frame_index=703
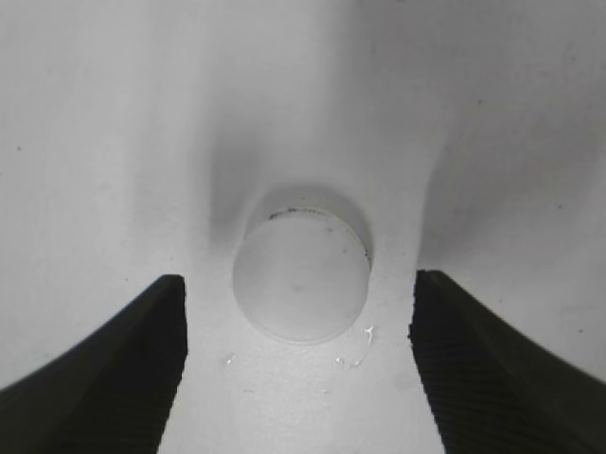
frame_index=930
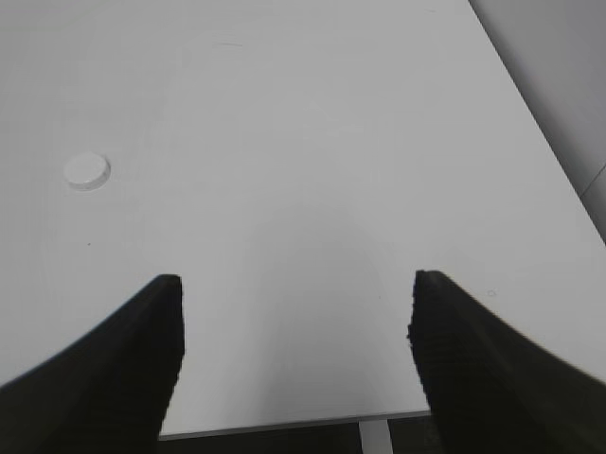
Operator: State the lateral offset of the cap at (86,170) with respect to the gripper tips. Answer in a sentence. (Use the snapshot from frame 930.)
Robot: With respect to the gripper tips, the lateral displacement of the cap at (86,170) is 199 mm to the left.
